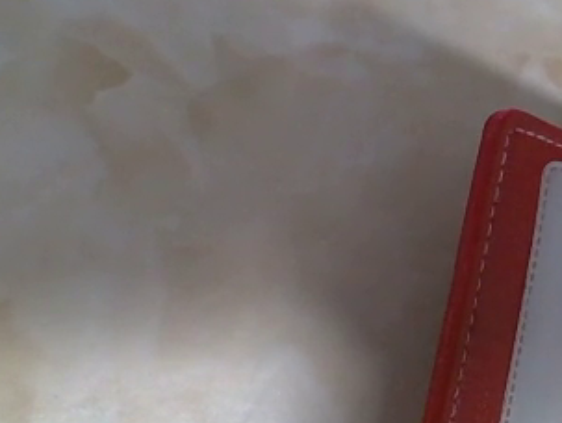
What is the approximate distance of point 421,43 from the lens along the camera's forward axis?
145 mm

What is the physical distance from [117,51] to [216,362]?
61 mm

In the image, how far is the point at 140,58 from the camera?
5.21 inches

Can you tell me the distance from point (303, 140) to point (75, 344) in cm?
5.7

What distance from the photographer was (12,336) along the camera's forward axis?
0.131 meters

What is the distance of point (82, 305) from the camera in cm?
13.4

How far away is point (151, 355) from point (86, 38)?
6.0cm

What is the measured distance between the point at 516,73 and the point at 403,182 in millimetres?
33

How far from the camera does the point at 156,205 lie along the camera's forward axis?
0.135 m

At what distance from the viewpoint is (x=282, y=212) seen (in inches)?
5.56

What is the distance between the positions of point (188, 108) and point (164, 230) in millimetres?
23

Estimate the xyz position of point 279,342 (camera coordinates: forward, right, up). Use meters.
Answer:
(0.143, 0.000, -0.026)

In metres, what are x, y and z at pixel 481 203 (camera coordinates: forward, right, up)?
(0.121, 0.033, 0.001)

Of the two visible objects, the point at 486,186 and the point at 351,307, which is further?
the point at 351,307

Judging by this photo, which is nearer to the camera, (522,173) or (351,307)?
(522,173)

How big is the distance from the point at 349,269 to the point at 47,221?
58 mm

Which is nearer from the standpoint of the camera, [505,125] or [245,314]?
[505,125]

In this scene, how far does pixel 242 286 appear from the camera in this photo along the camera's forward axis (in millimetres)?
141

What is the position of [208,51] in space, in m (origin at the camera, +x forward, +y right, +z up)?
(0.135, -0.013, 0.030)

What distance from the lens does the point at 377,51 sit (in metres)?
0.143

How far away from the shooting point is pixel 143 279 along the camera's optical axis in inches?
5.36
